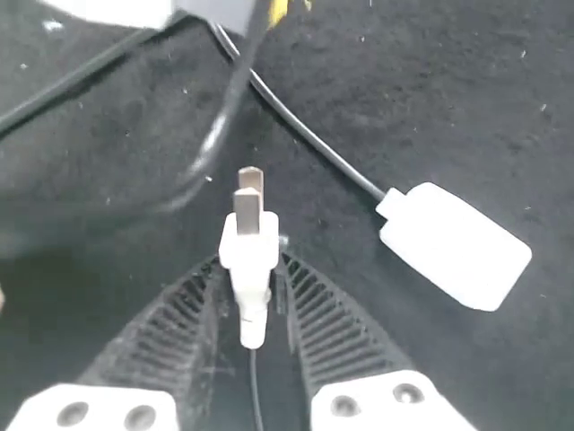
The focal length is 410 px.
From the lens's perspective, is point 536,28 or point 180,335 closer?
point 180,335

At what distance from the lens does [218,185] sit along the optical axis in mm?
171

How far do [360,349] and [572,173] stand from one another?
150 mm

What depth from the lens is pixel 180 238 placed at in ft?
0.550

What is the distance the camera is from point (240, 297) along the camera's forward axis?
0.396ft

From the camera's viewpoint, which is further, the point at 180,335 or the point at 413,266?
the point at 413,266

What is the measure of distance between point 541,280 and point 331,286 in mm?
115

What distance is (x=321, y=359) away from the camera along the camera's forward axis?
0.283 feet

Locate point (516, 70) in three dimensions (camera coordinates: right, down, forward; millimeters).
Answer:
(105, -63, 184)

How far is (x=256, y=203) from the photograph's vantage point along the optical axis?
11.0 centimetres

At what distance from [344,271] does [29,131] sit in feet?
0.470

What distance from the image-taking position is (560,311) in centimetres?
17.0

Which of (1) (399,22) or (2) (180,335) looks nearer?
(2) (180,335)

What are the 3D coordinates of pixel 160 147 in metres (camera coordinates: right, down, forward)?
(-0.051, -0.026, 0.171)

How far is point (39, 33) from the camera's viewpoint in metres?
0.175

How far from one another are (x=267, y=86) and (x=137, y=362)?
0.128m

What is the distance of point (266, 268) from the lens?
0.119 meters

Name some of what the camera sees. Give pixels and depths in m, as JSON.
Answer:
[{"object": "white two-prong plug", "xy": [244, 260], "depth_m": 0.116}, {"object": "white outlet socket", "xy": [453, 245], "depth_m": 0.152}]
